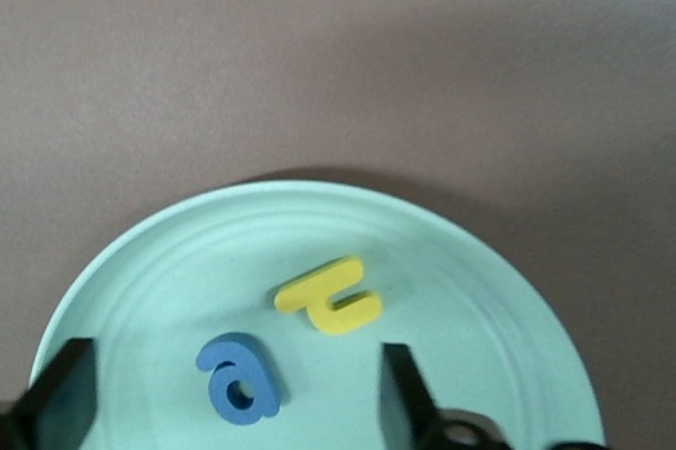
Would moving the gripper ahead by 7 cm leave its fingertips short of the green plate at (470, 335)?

No.

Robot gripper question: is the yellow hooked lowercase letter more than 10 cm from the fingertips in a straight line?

No.

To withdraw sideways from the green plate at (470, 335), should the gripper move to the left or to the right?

Left.

